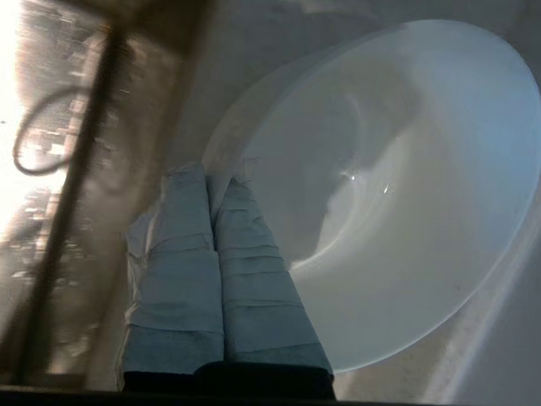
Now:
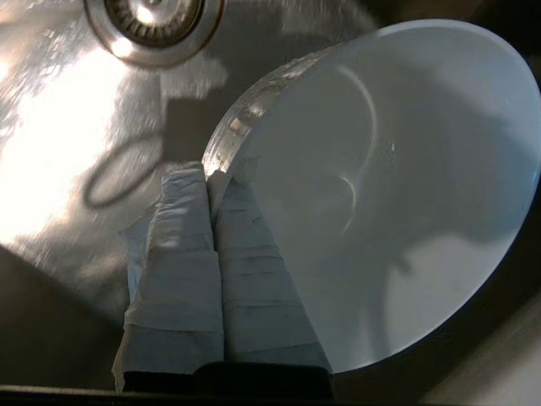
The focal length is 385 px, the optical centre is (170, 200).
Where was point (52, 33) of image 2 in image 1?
out of view
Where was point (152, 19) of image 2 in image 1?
out of view
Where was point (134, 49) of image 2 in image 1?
out of view
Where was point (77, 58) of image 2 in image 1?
out of view
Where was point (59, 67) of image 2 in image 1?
out of view
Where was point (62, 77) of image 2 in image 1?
out of view
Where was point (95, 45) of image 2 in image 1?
out of view
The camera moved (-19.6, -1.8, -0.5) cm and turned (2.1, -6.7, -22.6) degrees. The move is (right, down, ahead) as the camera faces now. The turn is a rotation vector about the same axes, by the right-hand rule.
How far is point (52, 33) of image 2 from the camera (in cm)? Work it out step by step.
In image 1: out of view, so can't triangulate
Depth by eye ~ 32.6 cm
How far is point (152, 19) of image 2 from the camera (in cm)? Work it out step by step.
In image 1: out of view, so can't triangulate
Depth by eye ~ 32.1 cm
